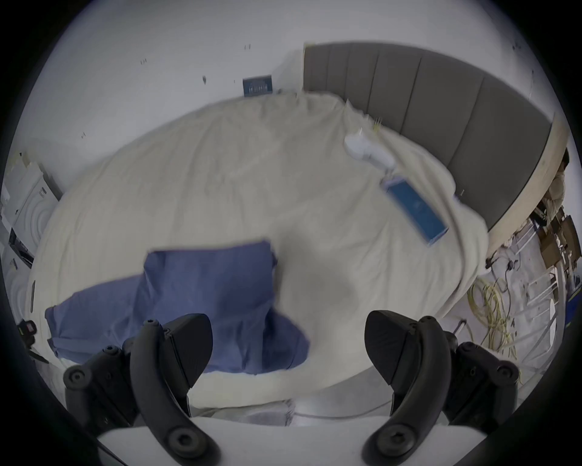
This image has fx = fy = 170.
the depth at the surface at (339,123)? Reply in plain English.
Measured from the camera, the surface at (339,123) is 43.7 cm away.
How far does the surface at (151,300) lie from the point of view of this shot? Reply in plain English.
As far as I can tell, the surface at (151,300) is 17.7 cm from the camera.
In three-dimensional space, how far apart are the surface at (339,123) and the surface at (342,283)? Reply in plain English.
Measured in 3D, the distance from the surface at (339,123) to the surface at (342,283) is 46.2 cm.
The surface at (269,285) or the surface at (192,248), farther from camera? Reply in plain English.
Between the surface at (269,285) and the surface at (192,248), the one lying at greater depth is the surface at (192,248).
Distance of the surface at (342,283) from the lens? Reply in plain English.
The z-distance from the camera to the surface at (342,283) is 21.0 cm.
